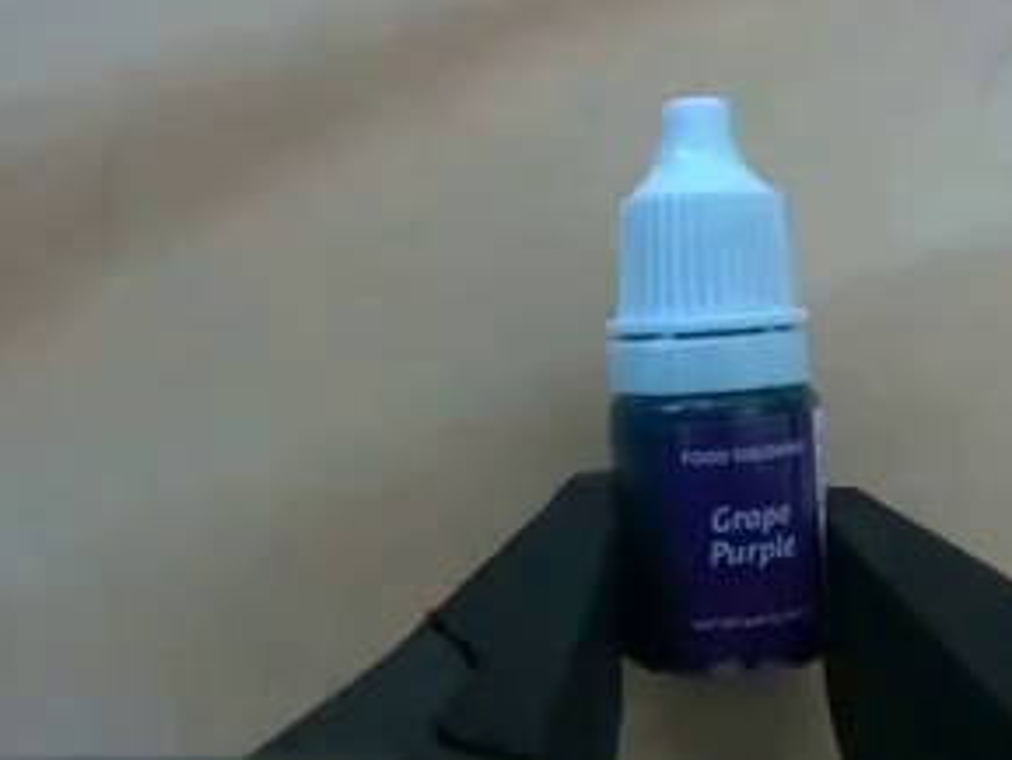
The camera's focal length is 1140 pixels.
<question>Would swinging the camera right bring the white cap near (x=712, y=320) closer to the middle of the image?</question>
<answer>yes</answer>
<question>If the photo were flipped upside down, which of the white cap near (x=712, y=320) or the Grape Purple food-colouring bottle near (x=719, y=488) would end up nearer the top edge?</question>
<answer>the Grape Purple food-colouring bottle</answer>
